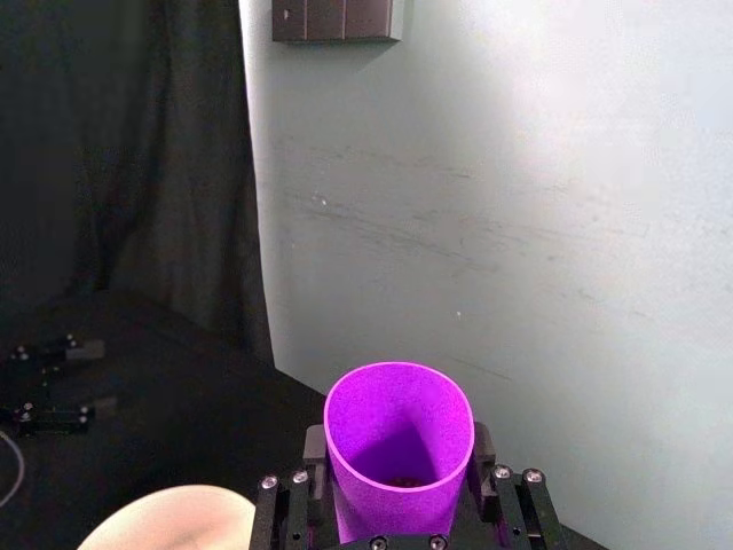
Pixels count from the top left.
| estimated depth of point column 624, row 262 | 61.5 centimeters. |
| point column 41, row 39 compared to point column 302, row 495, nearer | Point column 302, row 495. |
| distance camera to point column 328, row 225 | 92.0 centimeters. |
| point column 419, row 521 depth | 14.0 centimeters. |
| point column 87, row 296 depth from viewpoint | 84.4 centimeters. |
